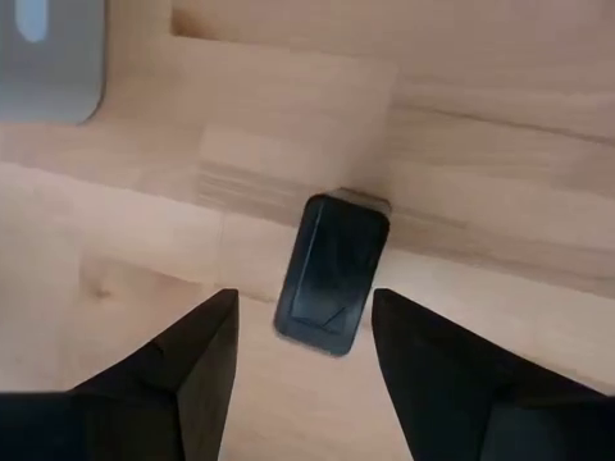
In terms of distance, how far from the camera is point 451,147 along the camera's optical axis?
21.2cm

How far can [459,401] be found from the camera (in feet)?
0.225

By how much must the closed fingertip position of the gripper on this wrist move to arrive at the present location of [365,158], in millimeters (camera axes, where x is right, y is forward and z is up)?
(29, 111, 58)

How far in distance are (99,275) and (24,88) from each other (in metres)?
0.124

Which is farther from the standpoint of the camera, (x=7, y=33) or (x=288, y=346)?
(x=288, y=346)

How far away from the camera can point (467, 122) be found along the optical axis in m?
0.209

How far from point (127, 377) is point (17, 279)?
282 millimetres

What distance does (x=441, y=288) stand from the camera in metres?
0.222

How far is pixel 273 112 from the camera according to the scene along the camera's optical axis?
0.744 ft

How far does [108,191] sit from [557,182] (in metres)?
0.249

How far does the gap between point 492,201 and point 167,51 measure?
0.195m

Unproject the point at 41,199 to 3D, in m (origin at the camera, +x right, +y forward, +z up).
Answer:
(-0.179, 0.265, 0.021)

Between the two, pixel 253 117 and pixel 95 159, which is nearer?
pixel 253 117

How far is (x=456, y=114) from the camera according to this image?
0.686 feet

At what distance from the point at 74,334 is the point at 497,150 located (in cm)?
28.3

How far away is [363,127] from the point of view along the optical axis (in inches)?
8.61

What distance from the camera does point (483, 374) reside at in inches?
2.47

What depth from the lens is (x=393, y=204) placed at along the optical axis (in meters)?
0.221

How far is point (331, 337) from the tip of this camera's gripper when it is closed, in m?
0.046

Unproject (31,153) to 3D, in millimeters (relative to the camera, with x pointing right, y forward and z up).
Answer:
(-184, 261, 52)

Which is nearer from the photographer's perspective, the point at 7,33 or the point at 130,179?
the point at 7,33

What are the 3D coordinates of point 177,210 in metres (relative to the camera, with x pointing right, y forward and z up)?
(-0.079, 0.246, 0.012)

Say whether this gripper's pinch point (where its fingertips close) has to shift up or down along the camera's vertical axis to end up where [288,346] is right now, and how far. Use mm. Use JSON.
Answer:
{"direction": "down", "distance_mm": 48}

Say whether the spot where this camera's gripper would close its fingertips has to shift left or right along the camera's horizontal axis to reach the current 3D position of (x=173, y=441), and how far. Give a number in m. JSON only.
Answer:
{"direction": "left", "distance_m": 0.020}

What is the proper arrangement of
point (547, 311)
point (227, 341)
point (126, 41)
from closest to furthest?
point (227, 341), point (547, 311), point (126, 41)

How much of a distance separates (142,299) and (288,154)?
132 mm

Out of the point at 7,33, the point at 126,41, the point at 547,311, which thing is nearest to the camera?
the point at 7,33
